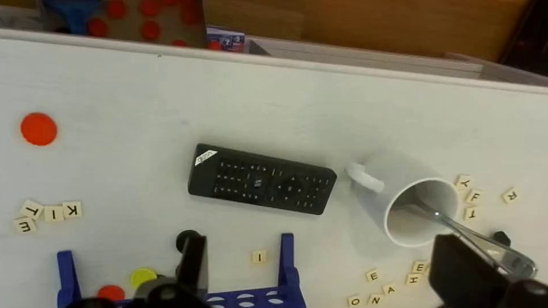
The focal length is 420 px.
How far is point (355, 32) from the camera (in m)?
1.056
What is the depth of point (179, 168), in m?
0.461
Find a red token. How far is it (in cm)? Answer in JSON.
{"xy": [38, 128], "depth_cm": 41.4}
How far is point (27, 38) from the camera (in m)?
0.375
